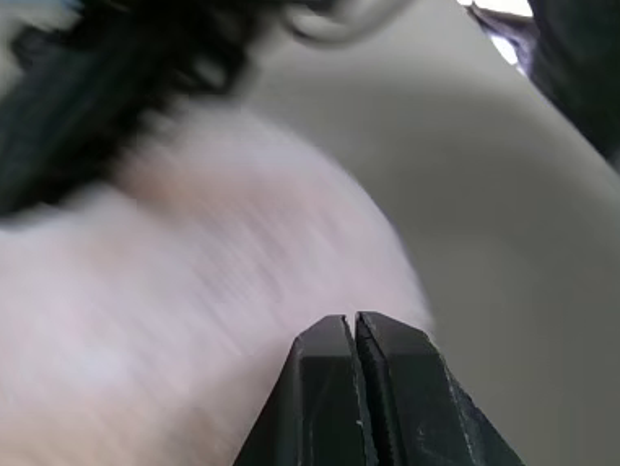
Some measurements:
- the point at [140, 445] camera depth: 8.1 cm
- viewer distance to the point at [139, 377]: 9.1 cm
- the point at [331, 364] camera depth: 7.5 cm
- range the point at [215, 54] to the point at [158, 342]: 9.6 cm
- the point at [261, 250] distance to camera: 11.5 cm
